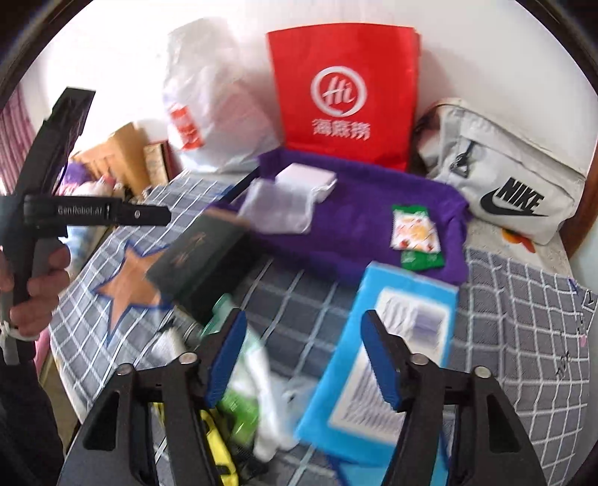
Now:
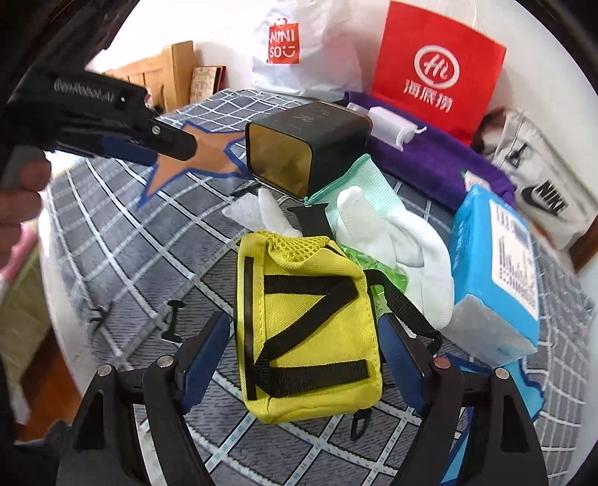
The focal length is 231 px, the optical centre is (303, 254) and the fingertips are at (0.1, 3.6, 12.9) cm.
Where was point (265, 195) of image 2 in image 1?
[172, 336]
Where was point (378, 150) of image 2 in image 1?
[273, 246]
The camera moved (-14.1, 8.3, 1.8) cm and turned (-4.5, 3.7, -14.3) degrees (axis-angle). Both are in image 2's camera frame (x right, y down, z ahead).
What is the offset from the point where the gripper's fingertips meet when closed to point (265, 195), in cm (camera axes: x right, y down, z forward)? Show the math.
Same point in image 1: (172, 336)
Lens distortion: too large to triangulate
Depth ~ 18.8 cm
Right of the camera ~ -3.2 cm
Down from the camera ~ -5.0 cm
Offset = (right, down, depth) - fingertips = (-3.2, -5.0, 18.8) - (0.1, 3.6, 12.9) = (-3.3, -8.6, 5.9) cm
If I closed now, would that point be between the fingertips? no
